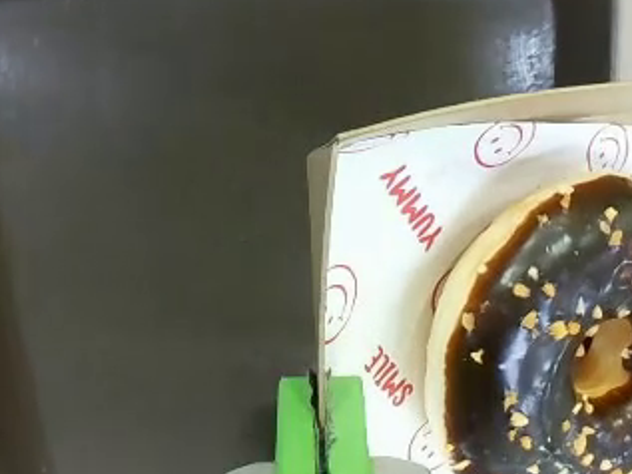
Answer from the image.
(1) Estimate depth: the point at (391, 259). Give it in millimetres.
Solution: 147 millimetres
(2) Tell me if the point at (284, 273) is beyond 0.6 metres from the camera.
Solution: no
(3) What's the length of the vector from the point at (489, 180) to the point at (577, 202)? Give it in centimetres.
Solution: 1.9 centimetres
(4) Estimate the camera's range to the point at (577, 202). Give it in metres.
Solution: 0.145 metres
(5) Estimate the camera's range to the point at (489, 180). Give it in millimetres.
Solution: 146 millimetres
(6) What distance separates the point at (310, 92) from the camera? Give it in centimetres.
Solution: 28.9 centimetres
